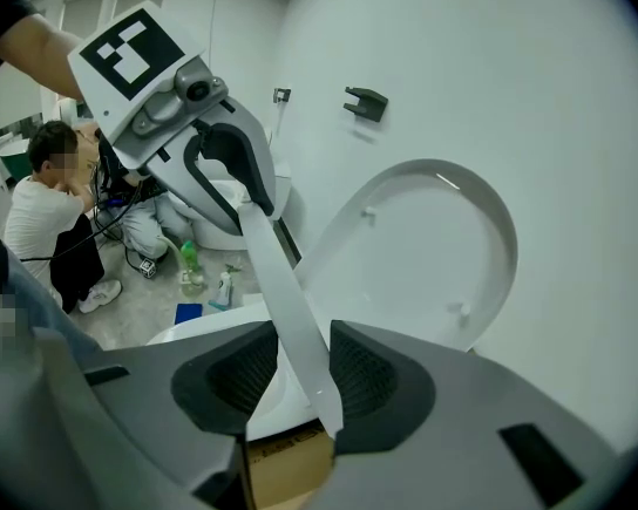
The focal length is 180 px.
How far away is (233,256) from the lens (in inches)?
45.55

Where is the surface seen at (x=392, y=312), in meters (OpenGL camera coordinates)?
(0.148, -0.117, -0.343)

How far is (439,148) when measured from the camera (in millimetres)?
422

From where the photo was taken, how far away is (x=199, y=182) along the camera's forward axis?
112 millimetres

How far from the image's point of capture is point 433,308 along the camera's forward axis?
28.2cm

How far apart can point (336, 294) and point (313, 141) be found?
96.0 cm

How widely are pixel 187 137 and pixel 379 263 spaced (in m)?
0.370

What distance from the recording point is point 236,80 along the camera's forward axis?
1.514 m

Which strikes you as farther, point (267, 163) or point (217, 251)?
point (217, 251)

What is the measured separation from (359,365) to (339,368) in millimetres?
23

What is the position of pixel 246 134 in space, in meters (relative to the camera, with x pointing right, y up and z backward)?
(-0.063, 0.106, -0.128)

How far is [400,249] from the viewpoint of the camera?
0.333 m

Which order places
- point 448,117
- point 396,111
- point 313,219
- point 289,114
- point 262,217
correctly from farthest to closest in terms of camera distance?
point 289,114 > point 313,219 > point 396,111 > point 448,117 > point 262,217

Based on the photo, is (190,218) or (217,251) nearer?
(190,218)

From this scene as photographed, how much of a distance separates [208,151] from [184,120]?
4.4 centimetres

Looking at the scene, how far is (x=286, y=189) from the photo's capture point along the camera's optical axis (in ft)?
3.228

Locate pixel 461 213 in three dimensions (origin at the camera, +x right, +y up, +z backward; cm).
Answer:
(23.4, 6.2, -24.5)

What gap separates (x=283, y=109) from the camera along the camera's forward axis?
1297 mm

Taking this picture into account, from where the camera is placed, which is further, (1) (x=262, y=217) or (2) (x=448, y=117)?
(2) (x=448, y=117)

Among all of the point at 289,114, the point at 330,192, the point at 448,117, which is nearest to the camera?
the point at 448,117

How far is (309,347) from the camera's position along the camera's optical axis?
105mm

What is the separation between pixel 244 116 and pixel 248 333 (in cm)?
17.1

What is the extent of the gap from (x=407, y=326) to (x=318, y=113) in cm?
115.9
